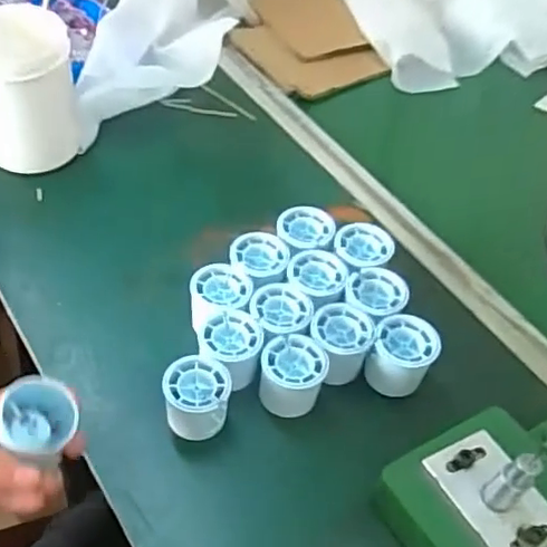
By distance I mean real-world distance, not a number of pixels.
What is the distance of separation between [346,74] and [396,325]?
469mm

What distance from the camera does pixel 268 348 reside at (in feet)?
1.784

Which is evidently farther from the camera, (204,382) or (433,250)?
(433,250)

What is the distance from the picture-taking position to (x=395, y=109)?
0.943m

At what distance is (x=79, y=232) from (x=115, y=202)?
0.056 m

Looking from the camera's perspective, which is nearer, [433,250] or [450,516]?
[450,516]

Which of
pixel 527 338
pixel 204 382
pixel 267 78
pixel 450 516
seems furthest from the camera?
pixel 267 78

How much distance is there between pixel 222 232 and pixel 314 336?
0.645 ft

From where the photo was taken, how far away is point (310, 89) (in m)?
0.907

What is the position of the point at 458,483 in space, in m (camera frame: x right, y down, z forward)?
(0.136, 0.157, 0.473)

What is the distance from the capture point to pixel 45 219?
0.712m

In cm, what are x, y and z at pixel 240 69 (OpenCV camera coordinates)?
(-4.9, -25.7, 90.6)

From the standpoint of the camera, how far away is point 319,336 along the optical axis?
564 mm

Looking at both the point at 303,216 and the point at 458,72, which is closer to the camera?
the point at 303,216

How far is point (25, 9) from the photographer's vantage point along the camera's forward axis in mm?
720

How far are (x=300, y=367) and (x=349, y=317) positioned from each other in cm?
6.7

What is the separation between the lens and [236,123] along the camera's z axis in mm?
847

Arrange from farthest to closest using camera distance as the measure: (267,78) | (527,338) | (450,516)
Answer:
(267,78) → (527,338) → (450,516)

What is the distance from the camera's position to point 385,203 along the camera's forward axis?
751 mm

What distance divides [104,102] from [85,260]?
8.37 inches

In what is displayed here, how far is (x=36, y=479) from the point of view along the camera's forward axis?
380 millimetres

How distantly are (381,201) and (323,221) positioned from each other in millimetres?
122

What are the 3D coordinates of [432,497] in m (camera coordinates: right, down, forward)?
(0.117, 0.167, 0.470)
